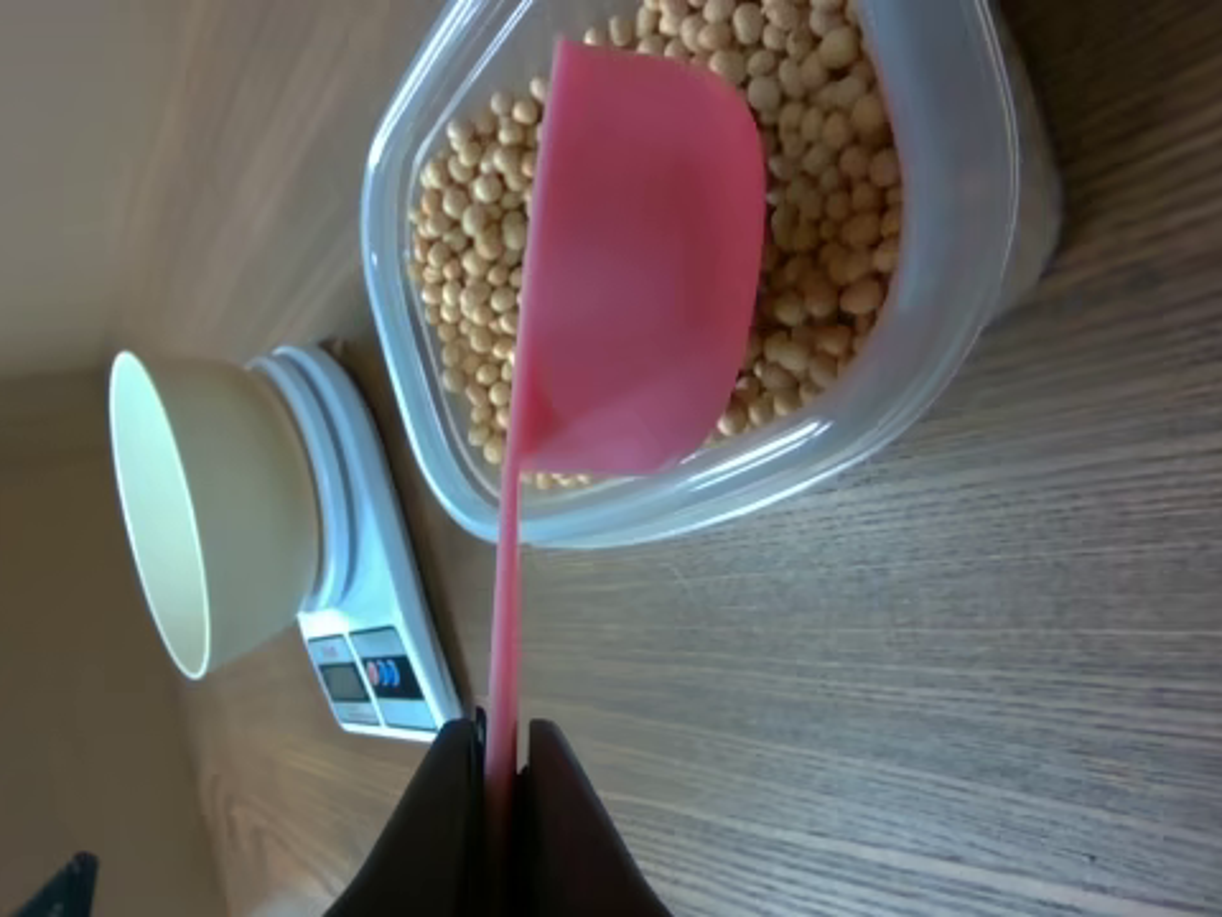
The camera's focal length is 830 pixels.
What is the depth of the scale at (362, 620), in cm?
43.2
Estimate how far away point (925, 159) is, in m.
0.101
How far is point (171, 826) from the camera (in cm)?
109.0
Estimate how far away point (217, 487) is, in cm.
35.3
